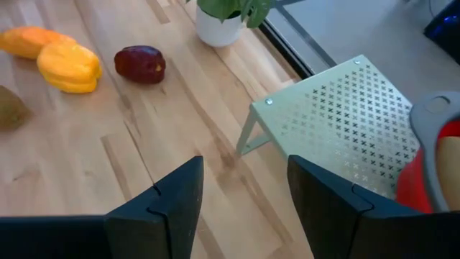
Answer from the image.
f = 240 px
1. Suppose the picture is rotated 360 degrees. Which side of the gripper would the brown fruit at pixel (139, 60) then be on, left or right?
left
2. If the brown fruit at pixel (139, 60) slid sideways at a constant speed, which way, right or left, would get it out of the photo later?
right
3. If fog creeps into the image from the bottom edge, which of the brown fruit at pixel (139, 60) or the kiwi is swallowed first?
the kiwi
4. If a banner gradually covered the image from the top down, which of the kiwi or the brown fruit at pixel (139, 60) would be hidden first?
the brown fruit
